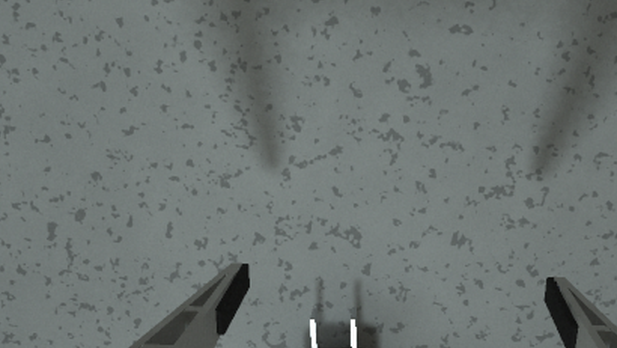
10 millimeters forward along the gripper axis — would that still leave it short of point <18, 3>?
yes

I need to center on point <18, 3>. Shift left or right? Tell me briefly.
From what I can see, left.

